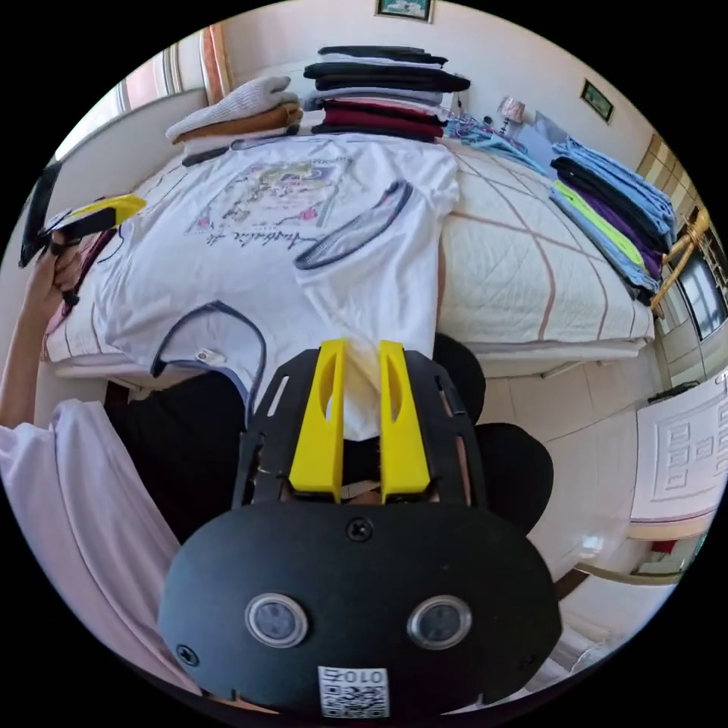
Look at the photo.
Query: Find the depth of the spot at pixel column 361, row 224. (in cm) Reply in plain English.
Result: The spot at pixel column 361, row 224 sits about 18.7 centimeters away.
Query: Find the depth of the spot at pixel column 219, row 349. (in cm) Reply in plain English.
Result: The spot at pixel column 219, row 349 sits about 21.3 centimeters away.
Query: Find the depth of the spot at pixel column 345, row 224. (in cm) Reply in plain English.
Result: The spot at pixel column 345, row 224 sits about 18.5 centimeters away.
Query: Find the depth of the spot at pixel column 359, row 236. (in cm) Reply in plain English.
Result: The spot at pixel column 359, row 236 sits about 18.4 centimeters away.
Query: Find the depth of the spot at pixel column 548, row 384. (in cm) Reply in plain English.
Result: The spot at pixel column 548, row 384 sits about 73.6 centimeters away.
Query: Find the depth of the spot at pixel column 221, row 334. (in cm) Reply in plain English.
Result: The spot at pixel column 221, row 334 sits about 20.7 centimeters away.
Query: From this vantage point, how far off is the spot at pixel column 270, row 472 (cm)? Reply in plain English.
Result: 6.1 centimeters.
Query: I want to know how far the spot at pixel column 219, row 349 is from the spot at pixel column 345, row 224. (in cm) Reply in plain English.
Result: 19.4 centimeters
